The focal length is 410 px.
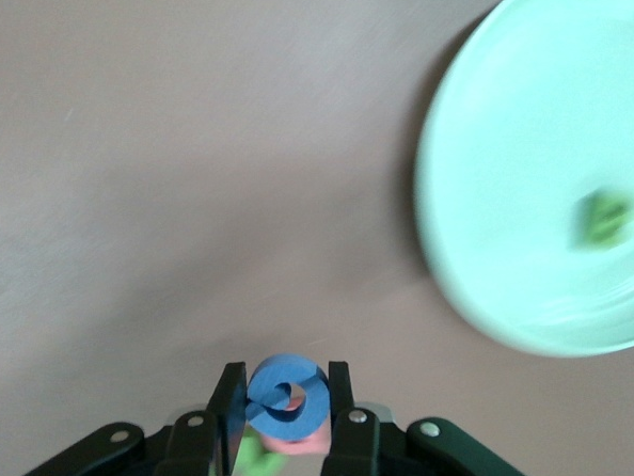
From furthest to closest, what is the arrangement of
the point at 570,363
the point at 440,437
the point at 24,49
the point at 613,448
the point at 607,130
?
the point at 613,448 > the point at 570,363 > the point at 607,130 > the point at 24,49 > the point at 440,437

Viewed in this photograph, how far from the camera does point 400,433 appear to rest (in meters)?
0.116

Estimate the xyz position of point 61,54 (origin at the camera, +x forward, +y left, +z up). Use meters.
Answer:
(0.188, 0.119, 0.085)

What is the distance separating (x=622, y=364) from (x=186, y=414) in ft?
0.897

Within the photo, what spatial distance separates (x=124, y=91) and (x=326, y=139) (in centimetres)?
10.0

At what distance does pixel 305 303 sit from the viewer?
230mm

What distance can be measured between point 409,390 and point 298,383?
4.95 inches

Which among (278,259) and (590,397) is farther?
(590,397)

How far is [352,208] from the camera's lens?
0.219 meters

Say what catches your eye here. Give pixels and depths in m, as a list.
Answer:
- round blue letter (287, 395): 0.150 m

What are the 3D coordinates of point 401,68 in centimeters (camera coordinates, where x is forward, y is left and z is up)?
(20.4, -4.2, 8.4)

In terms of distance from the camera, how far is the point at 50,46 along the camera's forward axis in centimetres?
18.7

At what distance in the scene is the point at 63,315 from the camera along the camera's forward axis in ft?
0.715

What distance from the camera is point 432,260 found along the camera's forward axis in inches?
9.06

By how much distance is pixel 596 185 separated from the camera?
226mm

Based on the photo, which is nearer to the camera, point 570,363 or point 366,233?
point 366,233

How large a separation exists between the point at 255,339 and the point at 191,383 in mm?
45

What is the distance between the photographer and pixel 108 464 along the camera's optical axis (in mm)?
99
